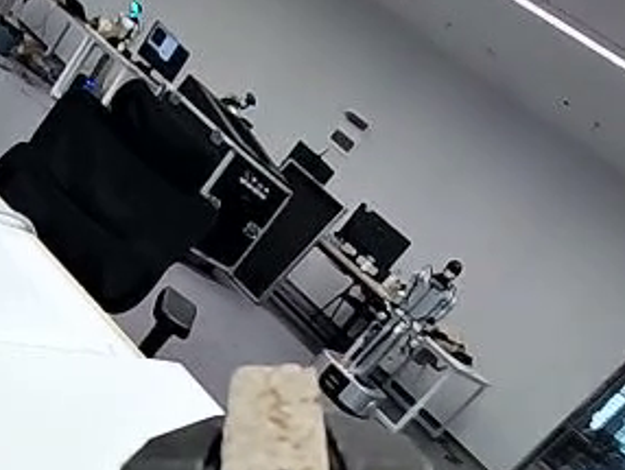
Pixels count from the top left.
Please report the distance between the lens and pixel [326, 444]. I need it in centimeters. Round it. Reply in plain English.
In this image, the depth of pixel [326, 444] is roughly 8 centimeters.

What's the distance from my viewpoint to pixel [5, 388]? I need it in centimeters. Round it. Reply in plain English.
The camera is separated from pixel [5, 388] by 47 centimeters.

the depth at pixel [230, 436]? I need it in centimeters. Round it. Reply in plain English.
Relative to the camera, pixel [230, 436] sits at a depth of 8 centimeters.

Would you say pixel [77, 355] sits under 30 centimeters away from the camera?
No

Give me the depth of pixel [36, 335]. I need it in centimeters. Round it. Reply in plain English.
Pixel [36, 335] is at a depth of 57 centimeters.

